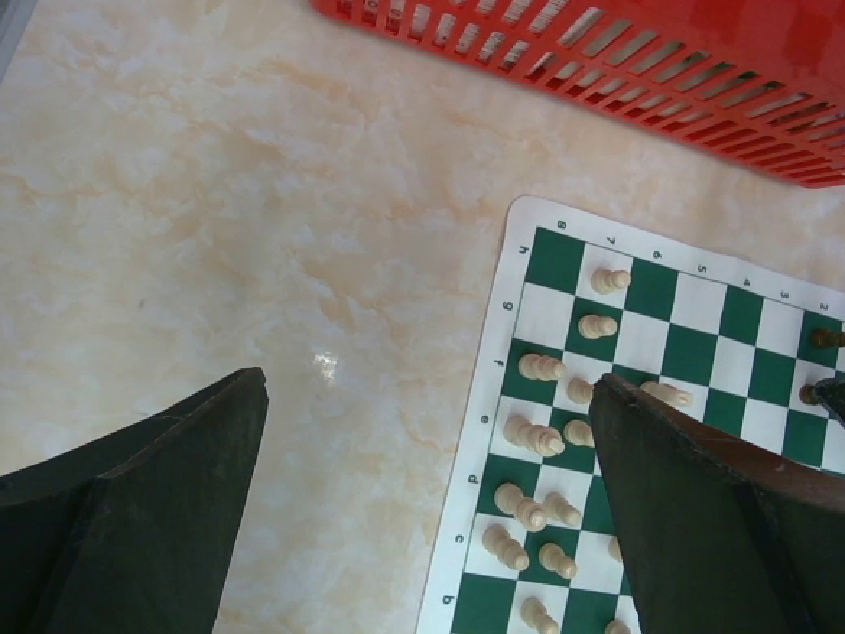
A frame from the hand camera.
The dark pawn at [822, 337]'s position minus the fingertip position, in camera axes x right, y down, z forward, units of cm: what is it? 29.3, -0.3, 25.9
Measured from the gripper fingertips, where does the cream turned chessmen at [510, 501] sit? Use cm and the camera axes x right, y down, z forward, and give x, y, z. 5.4, 9.4, 19.2
